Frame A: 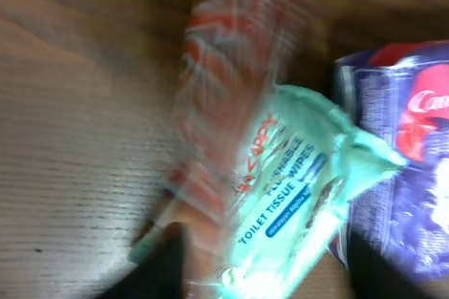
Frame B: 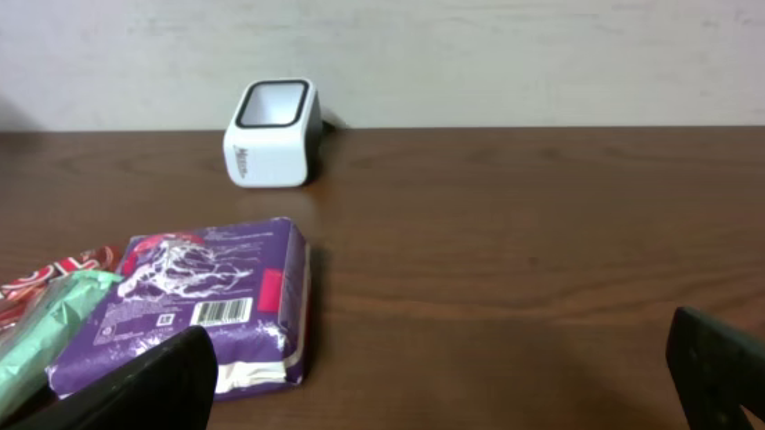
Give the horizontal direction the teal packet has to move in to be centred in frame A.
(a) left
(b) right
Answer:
a
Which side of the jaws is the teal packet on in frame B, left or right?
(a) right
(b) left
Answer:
b
